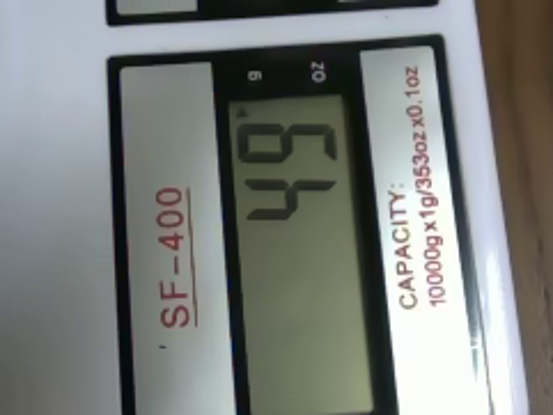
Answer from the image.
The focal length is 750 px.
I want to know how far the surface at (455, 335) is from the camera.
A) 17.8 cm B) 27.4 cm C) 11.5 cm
C) 11.5 cm
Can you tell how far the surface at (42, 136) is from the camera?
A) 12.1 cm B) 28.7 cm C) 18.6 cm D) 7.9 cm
A) 12.1 cm
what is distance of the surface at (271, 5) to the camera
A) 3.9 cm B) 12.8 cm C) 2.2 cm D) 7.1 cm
B) 12.8 cm
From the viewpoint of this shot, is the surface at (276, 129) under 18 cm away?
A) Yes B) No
A) Yes
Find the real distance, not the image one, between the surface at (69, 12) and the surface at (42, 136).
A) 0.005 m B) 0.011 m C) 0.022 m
C) 0.022 m
